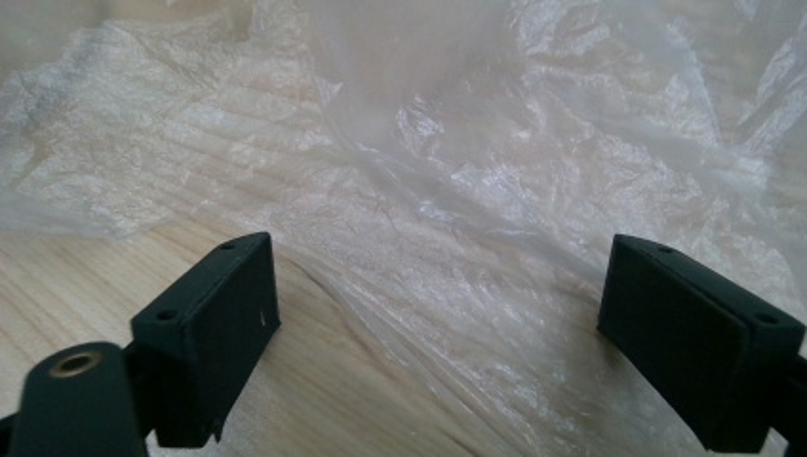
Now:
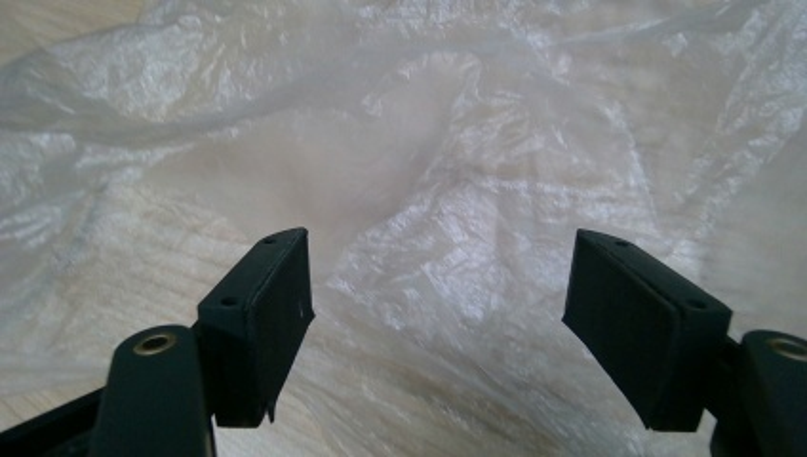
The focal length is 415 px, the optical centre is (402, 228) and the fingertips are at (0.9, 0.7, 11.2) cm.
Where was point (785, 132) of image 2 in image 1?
out of view
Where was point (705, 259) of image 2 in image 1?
[771, 177]
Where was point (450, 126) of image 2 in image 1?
[499, 14]
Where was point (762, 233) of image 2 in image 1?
out of view
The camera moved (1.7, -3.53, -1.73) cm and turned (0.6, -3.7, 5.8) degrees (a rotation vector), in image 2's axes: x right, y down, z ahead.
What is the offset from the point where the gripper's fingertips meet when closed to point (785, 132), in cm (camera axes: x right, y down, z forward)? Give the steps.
Same point in image 1: out of view, so can't triangulate
Depth ≈ 14.6 cm
Right of the camera = (x - centre x) · depth / focal length = (785 - 402) · 14.6 / 415 = 13.5 cm
Down from the camera = (y - centre y) · depth / focal length = (132 - 228) · 14.6 / 415 = -3.4 cm
From the fingertips = (right, down, depth) - fingertips = (13.5, -3.4, 14.6) - (0.9, 0.7, 11.2) = (12.6, -4.1, 3.4) cm
If I closed now, would that point be between the fingertips? no
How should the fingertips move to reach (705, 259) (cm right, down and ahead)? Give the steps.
Same point in image 1: (771, 177)
Lens distortion: small
With the camera's turn undone = (771, 177) rotated by (-0.6, 3.7, -5.8) degrees = (814, 138)
Shift in y = 138 - 259 = -121 px
Pixels from centre = 138 - 228 = -90 px
Depth = (focal length · move down - pixels from centre · move ahead) / shift = (415 · (-3.53) - (-90) · (-1.73)) / (-121) = (-1464.95 - 155.7) / (-121) = -1620.65 / (-121) = 13.4 cm
Right of the camera = (x - centre x) · depth / focal length = (705 - 402) · 13.4 / 415 = 9.8 cm
Down from the camera = (y - centre y) · depth / focal length = (259 - 228) · 13.4 / 415 = 1.0 cm
From the fingertips = (right, down, depth) - fingertips = (9.8, 1.0, 13.4) - (0.9, 0.7, 11.2) = (8.9, 0.3, 2.2) cm
If I closed now, would that point be between the fingertips? no
